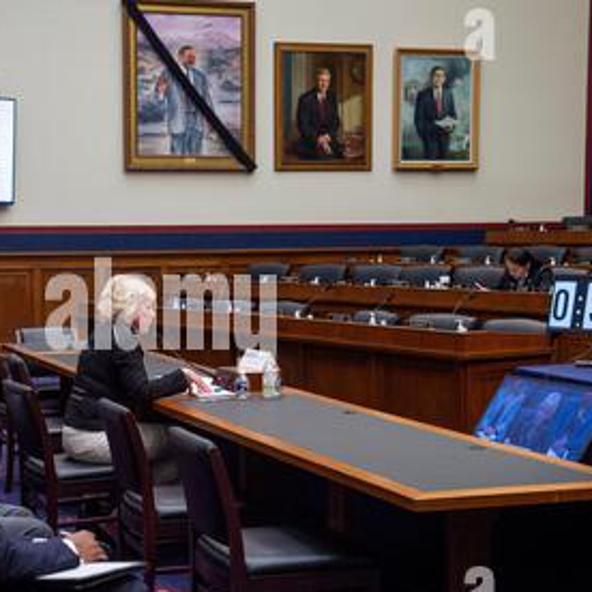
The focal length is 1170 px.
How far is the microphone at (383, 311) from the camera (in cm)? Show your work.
Opposite edges: (389, 292), (389, 325)
Physical size across the line of sight ≈ 27.5 cm
Size in pixels = 325 − 292 = 33 px
Distance from the camera = focal length × physical size / size in pixels = 1170 × 27.5 / 33 = 975.0 cm
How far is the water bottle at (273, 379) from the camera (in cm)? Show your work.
Opposite edges: (272, 360), (272, 397)
Physical size across the line of sight ≈ 16.1 cm
Size in pixels = 397 − 360 = 37 px
Distance from the camera = focal length × physical size / size in pixels = 1170 × 16.1 / 37 = 509.1 cm
